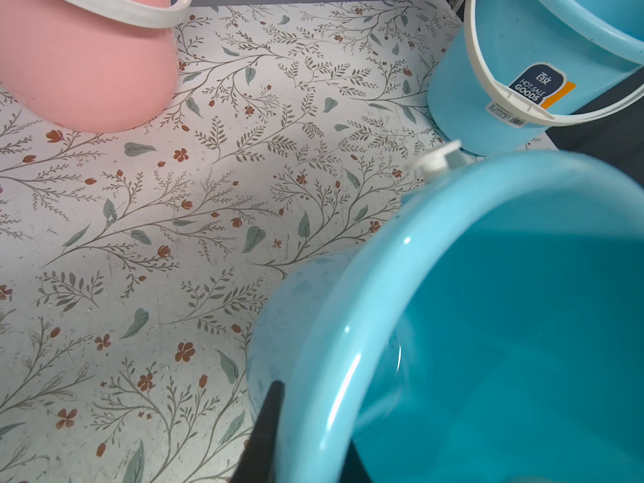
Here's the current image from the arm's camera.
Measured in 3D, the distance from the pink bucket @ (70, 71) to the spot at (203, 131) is 13 centimetres.
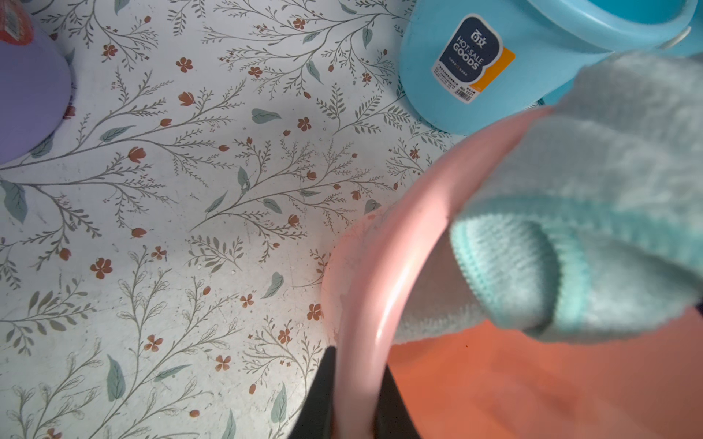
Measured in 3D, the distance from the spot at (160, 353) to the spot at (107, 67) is 28 centimetres.
